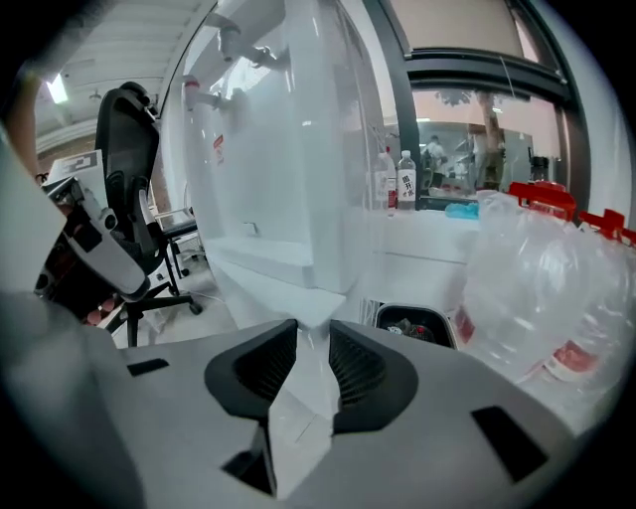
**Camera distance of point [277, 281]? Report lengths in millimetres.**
About 140 millimetres from the camera.

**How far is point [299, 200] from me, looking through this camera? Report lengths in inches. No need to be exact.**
The depth is 5 inches.

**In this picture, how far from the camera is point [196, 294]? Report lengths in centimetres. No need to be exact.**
It's 81 centimetres away.

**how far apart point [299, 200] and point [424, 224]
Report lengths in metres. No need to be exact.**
Roughly 0.38 metres.

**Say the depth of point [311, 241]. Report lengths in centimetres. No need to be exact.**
Estimated at 11 centimetres.

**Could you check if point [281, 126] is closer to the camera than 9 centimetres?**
No

